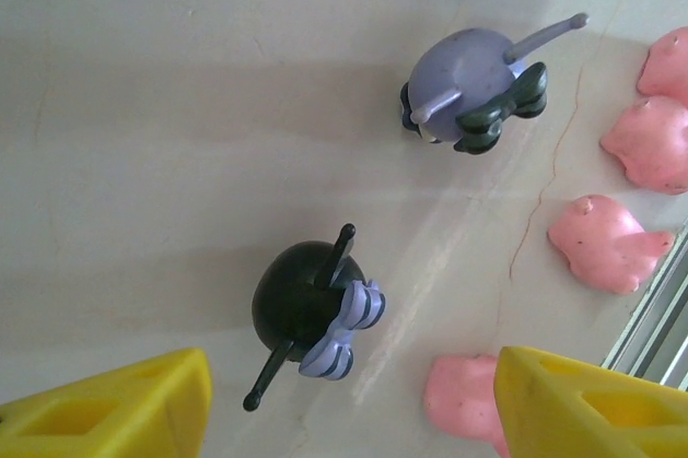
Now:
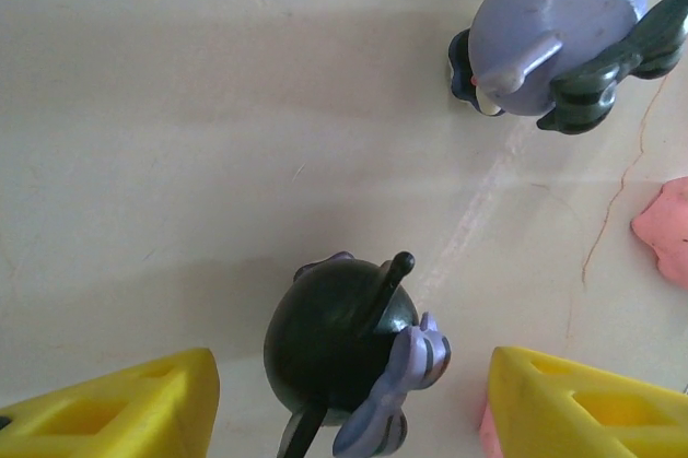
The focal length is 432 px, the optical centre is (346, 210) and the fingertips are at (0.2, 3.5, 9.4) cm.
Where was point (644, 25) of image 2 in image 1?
[517, 83]
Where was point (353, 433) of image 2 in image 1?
[314, 355]
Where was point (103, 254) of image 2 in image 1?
[129, 238]
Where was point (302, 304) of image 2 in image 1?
[280, 269]
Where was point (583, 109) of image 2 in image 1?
[477, 137]
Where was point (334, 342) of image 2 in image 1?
[303, 293]
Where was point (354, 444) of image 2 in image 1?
[313, 362]
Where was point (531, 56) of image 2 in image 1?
[437, 99]
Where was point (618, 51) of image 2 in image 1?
[500, 99]
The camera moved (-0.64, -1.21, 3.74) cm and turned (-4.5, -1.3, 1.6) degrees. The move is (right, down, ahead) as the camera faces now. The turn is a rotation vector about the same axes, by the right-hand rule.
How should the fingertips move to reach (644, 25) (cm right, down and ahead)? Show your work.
Same point in image 1: (517, 83)
Lens distortion: small
Corrected for the turn = (517, 83) rotated by (4.5, 1.3, -1.6) degrees = (529, 39)
Parallax in x = 529 - 644 = -115 px
Pixels from centre = 529 - 346 = 183 px
Depth = (focal length * move right - pixels from centre * move ahead) / parallax = (432 * (-0.64) - 183 * 3.74) / (-115) = (-276.48 - 684.42) / (-115) = -960.9 / (-115) = 8.4 cm
Right of the camera = (x - centre x) * depth / focal length = (644 - 346) * 8.4 / 432 = 5.8 cm
Down from the camera = (y - centre y) * depth / focal length = (25 - 210) * 8.4 / 432 = -3.6 cm
Offset = (right, down, depth) - fingertips = (5.8, -3.6, 8.4) - (0.2, 3.5, 9.4) = (5.6, -7.1, -1.0) cm
Between the fingers? no
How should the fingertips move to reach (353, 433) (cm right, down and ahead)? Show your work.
Same point in image 1: (314, 355)
Lens distortion: small
Corrected for the turn = (314, 355) rotated by (4.5, 1.3, -1.6) degrees = (328, 319)
Parallax in y = 319 - 433 = -114 px
Pixels from centre = 319 - 210 = 109 px
Depth = (focal length * move down - pixels from centre * move ahead) / parallax = (432 * (-1.21) - 109 * 3.74) / (-114) = (-522.72 - 407.66) / (-114) = -930.38 / (-114) = 8.2 cm
Right of the camera = (x - centre x) * depth / focal length = (353 - 346) * 8.2 / 432 = 0.1 cm
Down from the camera = (y - centre y) * depth / focal length = (433 - 210) * 8.2 / 432 = 4.2 cm
Offset = (right, down, depth) - fingertips = (0.1, 4.2, 8.2) - (0.2, 3.5, 9.4) = (-0.1, 0.7, -1.2) cm
Between the fingers? yes
